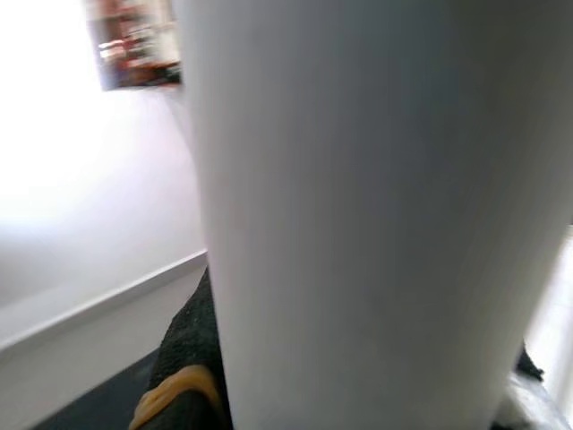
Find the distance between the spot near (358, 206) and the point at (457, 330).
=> 28 mm.
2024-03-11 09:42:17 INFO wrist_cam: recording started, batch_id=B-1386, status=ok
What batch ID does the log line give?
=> B-1386
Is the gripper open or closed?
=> Can't tell from this view
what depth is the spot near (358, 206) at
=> 47 mm.
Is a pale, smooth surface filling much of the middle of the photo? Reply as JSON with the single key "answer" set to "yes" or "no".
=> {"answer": "yes"}
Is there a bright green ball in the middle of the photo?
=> No
